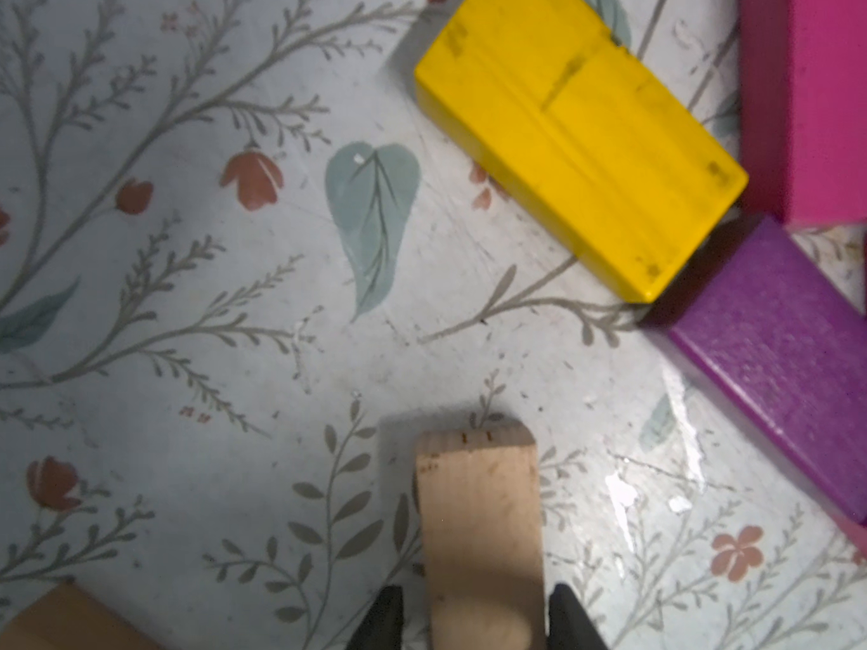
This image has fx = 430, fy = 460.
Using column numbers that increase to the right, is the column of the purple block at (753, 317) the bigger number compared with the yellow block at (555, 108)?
yes
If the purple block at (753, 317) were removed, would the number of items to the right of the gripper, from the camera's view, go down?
yes
